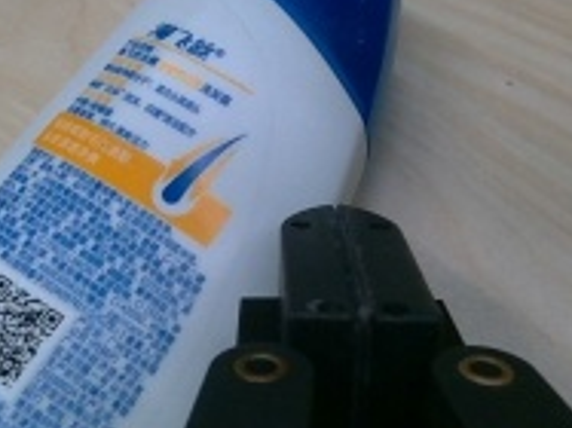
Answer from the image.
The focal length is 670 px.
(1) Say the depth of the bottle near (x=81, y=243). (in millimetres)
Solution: 99 mm
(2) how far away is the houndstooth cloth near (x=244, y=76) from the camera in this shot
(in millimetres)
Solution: not visible
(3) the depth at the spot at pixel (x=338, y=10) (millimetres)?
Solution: 122 mm
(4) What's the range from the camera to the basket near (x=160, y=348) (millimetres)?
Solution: basket not visible
